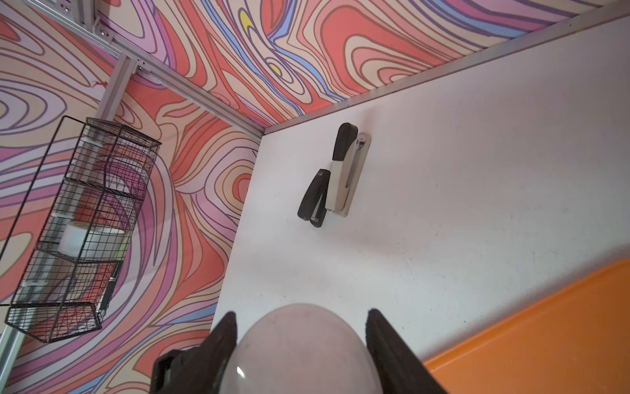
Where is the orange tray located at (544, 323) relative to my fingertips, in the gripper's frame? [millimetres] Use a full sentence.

Measured from the fingertips in the gripper's frame, the orange tray located at (544, 323) lies 222 millimetres right, 102 millimetres down and 74 millimetres forward.

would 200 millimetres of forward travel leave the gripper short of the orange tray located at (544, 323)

no

